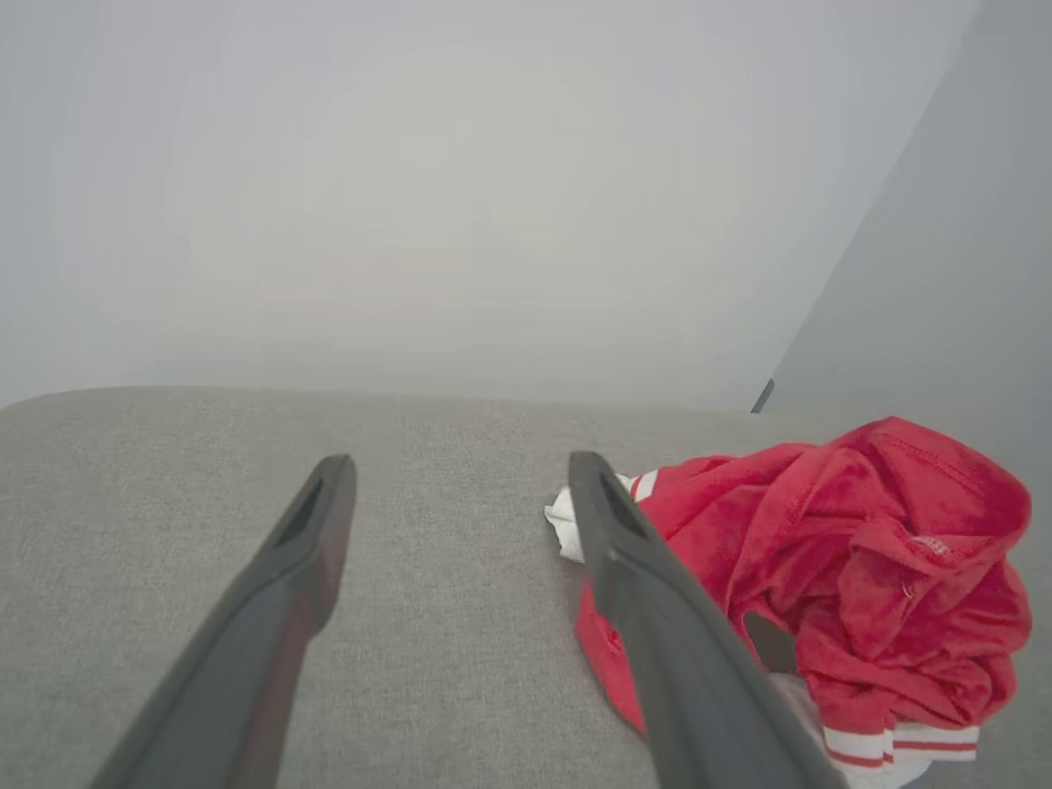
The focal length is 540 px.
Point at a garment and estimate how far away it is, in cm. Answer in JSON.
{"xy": [804, 518], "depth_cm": 26.0}
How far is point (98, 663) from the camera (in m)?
0.250
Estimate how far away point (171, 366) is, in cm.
62.8
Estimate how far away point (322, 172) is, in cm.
52.6
